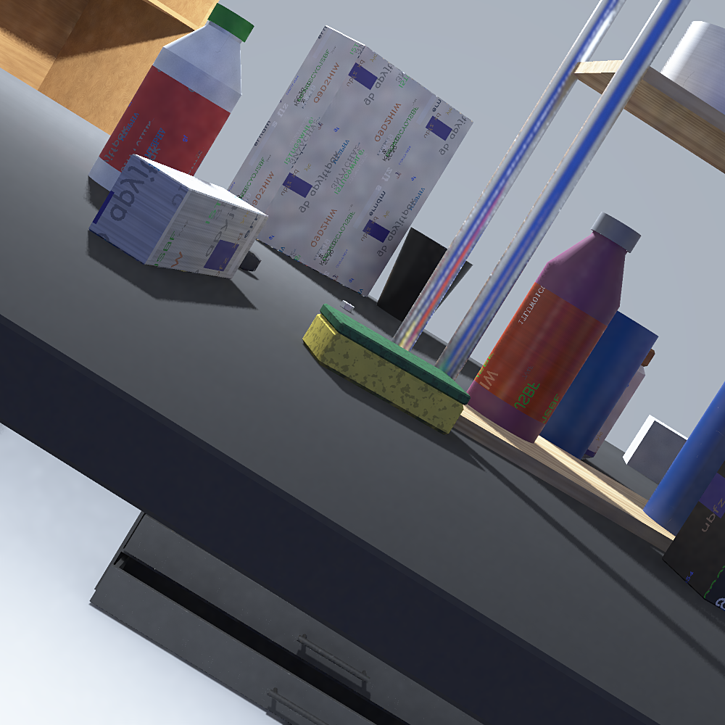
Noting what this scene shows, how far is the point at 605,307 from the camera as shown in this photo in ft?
3.358

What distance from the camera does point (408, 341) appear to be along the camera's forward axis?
3.612 ft

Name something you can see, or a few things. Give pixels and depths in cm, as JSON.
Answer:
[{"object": "bottle", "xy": [180, 101], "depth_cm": 108.9}, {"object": "box", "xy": [177, 220], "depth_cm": 84.2}]

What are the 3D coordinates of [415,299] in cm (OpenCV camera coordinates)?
(5.0, -6.0, 153.8)

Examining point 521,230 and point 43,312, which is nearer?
point 43,312

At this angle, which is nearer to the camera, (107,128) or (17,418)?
(17,418)

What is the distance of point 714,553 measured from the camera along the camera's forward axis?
0.885m

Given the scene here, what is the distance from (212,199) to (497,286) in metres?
0.176

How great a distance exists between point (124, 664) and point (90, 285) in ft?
6.394

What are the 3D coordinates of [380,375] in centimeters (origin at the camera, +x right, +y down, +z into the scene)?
(1.0, 0.7, 87.3)

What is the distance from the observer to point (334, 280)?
153.8 cm

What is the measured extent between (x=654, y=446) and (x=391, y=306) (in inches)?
11.06

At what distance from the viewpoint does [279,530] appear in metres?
0.511

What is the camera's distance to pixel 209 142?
111.5cm

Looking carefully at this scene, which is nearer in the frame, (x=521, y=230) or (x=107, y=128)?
(x=521, y=230)

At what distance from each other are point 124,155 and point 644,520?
1.392 ft

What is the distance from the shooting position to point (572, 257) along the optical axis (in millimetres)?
1028

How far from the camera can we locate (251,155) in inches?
58.62
